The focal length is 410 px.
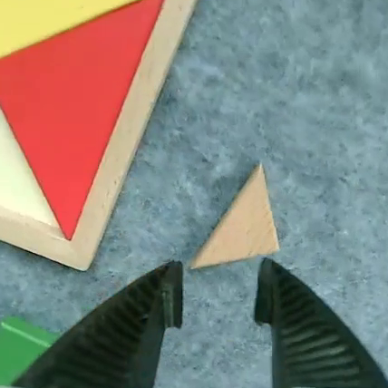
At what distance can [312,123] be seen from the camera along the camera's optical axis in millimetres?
154

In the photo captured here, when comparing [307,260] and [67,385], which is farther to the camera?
[307,260]

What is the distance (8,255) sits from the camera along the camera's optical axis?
0.552 ft

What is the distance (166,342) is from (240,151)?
0.09 m

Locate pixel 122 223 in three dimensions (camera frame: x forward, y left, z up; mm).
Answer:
(164, 29, -12)

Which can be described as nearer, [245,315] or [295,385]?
[295,385]

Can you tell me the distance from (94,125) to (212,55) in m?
0.05

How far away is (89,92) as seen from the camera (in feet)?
0.48

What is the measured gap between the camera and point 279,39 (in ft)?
0.49

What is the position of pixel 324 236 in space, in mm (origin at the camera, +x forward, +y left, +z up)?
(161, -52, -17)

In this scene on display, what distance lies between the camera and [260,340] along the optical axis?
171 millimetres

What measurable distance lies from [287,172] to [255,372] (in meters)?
0.09

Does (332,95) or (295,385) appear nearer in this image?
(295,385)

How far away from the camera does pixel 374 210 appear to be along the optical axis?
0.16 metres

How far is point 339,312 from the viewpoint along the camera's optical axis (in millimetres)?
167

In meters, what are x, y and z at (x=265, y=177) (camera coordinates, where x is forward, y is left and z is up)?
(0.158, -0.028, 0.007)

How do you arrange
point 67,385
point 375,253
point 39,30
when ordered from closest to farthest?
1. point 67,385
2. point 39,30
3. point 375,253

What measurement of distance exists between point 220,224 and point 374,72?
0.08 metres

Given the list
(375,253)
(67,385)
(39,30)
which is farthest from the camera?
(375,253)

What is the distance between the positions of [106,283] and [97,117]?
0.07 meters

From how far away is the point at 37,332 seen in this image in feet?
0.55

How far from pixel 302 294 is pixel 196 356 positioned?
83mm

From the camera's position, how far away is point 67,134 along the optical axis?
0.486ft
